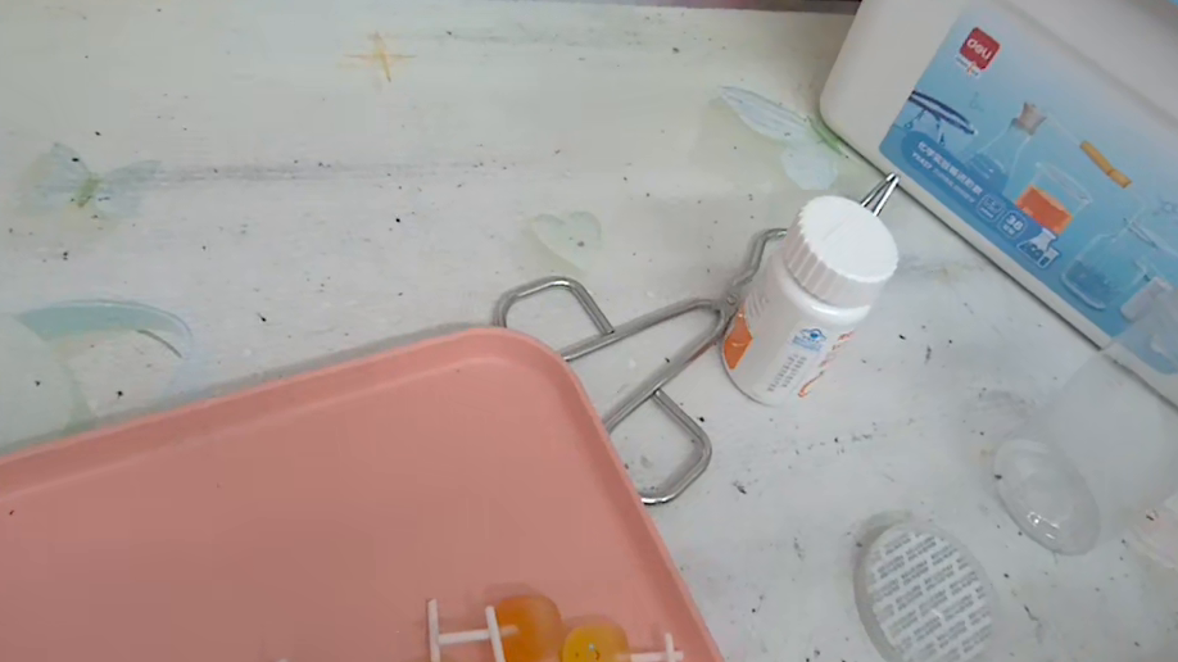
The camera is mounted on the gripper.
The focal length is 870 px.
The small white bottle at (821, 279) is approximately 4.3 centimeters in width.
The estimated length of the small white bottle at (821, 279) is 9.0 centimeters.
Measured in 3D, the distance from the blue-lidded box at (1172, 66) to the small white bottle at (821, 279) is 18.9 centimeters.
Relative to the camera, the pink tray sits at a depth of 26.5 centimeters.
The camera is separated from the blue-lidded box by 37.4 centimeters.
